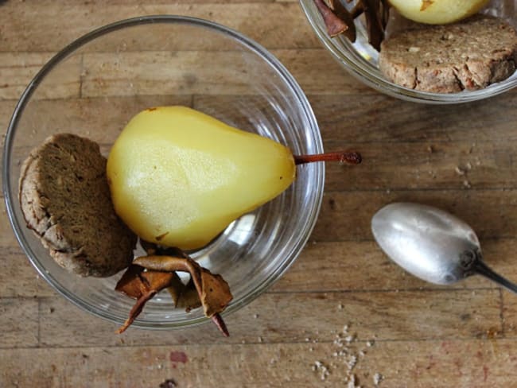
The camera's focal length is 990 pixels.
Can u tell how long the pear stem at 329,157 is
In centimetres, please. Round it. Leave out the unit. -> 3
The poached pear at 195,175: how long? In centimetres, please. Round it. Leave out the unit. -> 11
Can I get the width of the poached pear at 195,175? In centimetres, please. Round it. Leave out the unit. -> 6
what is distance of the dried pear peel at 179,291 to the camera
In centimetres, please. Round it. Leave out the unit. -> 45
real length of the crumbly biscuit at 74,207? In centimetres, please. Round it. Leave out the unit. -> 7
